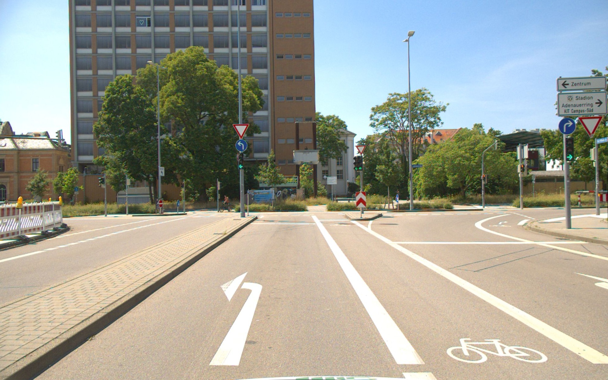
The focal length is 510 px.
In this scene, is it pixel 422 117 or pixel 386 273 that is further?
pixel 422 117

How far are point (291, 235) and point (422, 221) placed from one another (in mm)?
9691

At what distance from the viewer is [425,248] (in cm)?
1381

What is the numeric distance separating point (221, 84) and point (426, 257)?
5890 cm

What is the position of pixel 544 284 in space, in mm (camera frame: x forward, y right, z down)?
(8517, 3916, 1550)

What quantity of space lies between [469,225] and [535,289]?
47.9ft

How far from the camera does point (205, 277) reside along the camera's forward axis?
889 centimetres

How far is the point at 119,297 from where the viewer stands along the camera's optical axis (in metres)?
6.73

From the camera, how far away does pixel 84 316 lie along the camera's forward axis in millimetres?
5635

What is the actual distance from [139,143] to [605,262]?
2289 inches

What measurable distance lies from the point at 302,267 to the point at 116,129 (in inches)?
2254

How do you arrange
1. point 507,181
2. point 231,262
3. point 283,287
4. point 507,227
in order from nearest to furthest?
1. point 283,287
2. point 231,262
3. point 507,227
4. point 507,181

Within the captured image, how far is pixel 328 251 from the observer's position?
12.8 m

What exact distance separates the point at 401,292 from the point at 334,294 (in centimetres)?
105

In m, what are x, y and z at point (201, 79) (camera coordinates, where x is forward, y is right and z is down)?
(63.60, -13.34, -12.69)

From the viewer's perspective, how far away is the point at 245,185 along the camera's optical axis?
235ft

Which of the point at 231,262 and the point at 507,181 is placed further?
the point at 507,181

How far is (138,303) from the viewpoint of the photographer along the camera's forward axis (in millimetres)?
6734

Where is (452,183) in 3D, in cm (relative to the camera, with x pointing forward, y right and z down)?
(5514, 1541, -38)

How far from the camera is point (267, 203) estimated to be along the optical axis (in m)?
61.7

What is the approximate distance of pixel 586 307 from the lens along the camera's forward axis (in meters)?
6.82

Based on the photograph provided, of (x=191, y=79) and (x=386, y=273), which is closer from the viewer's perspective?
(x=386, y=273)

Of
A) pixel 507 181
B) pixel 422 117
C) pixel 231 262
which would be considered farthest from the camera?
pixel 422 117
